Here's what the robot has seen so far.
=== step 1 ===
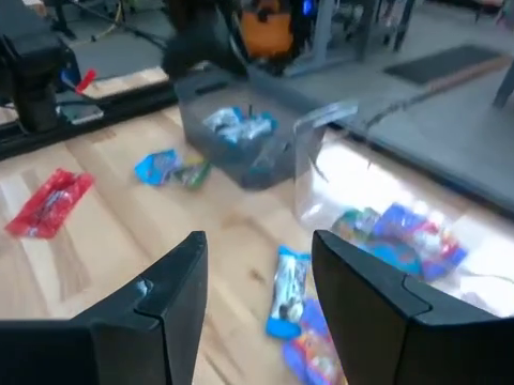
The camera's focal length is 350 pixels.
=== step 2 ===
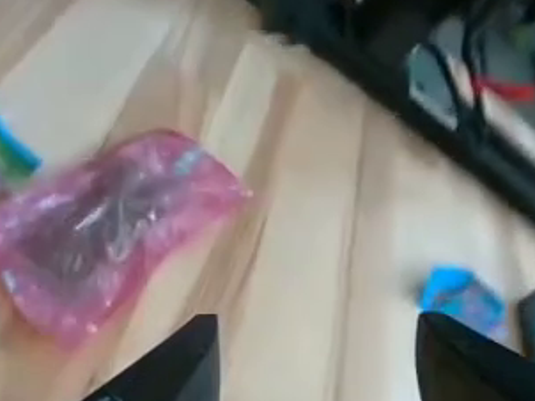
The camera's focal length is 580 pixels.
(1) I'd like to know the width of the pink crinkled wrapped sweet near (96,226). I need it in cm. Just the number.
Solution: 5.4
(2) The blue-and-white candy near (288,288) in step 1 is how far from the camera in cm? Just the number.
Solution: 31.2
